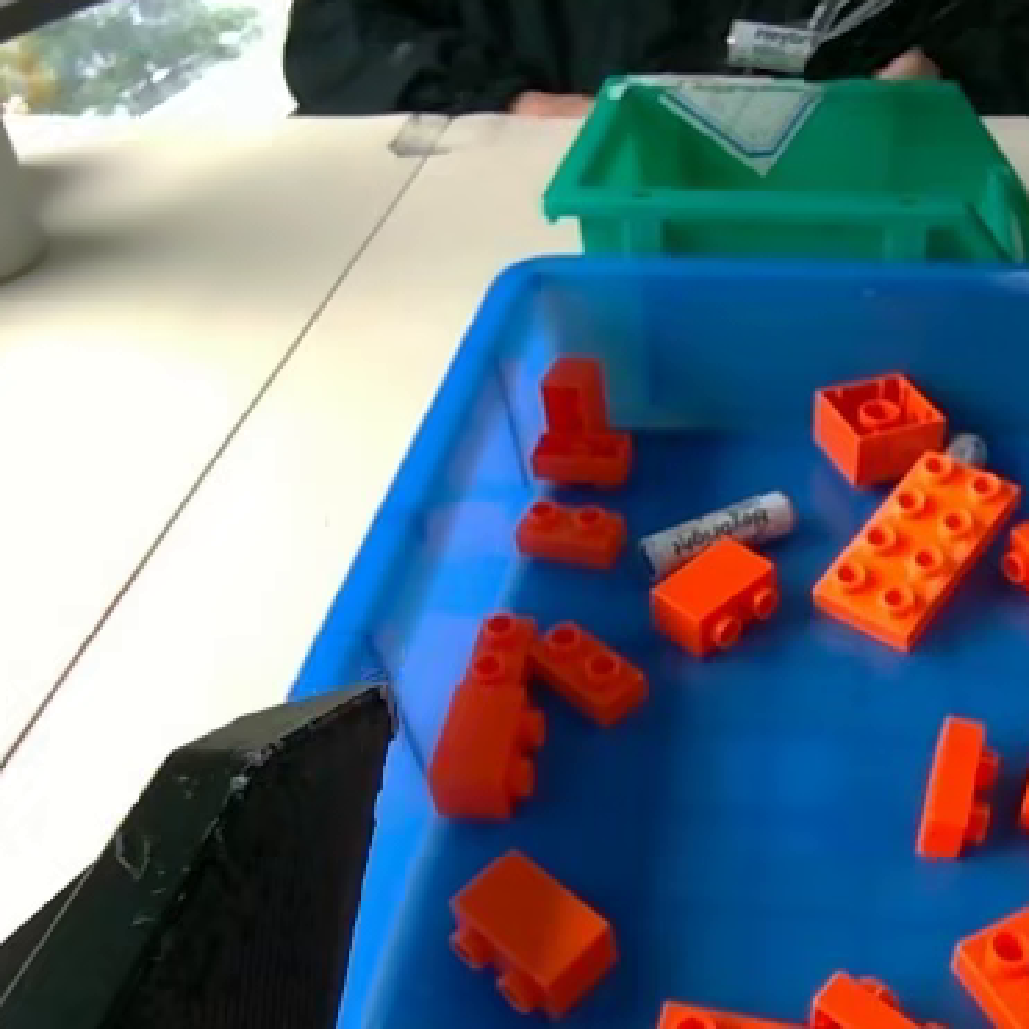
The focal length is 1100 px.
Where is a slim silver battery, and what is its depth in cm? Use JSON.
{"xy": [766, 517], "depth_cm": 31.0}
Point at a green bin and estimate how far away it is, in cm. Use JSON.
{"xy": [888, 170], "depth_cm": 42.6}
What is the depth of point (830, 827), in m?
0.248
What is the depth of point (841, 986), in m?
0.206
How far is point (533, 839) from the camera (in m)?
0.250
